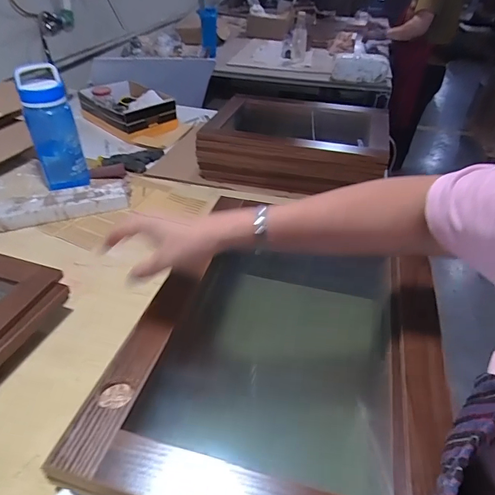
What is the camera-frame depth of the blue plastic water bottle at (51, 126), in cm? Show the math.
Edge pixels: (34, 63), (69, 187)
Physical span across the line of sight ≈ 30.4 cm
Span in the image = √((69 - 34)² + (187 - 63)²) = 129 px
Focal length ≈ 380 px
Depth = focal length · physical span / span in the image = 380 · 30.4 / 129 = 89.6 cm
